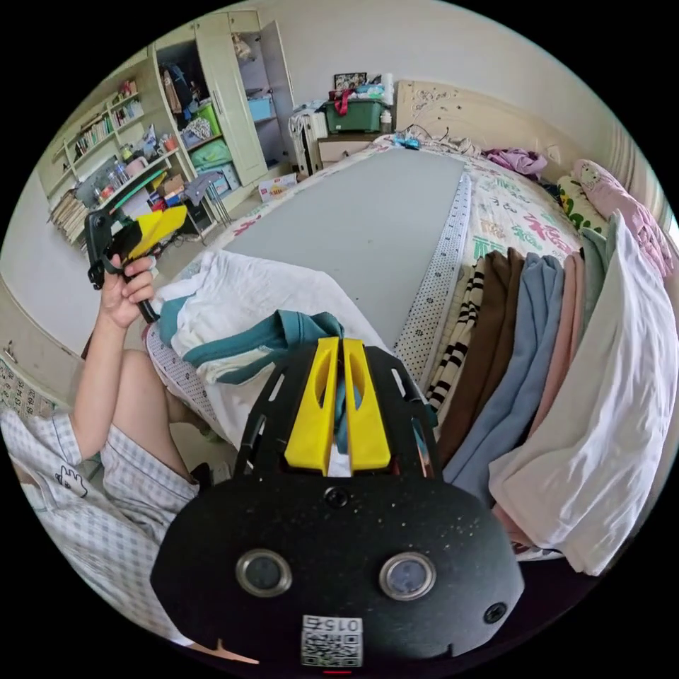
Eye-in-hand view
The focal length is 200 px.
[request] What is the depth value of the bunched shirt at pixel (239,310)?
[reply] 14.9 inches
[request] How far away from the viewer does the spot at pixel (263,217) sit?
[reply] 23.0 inches
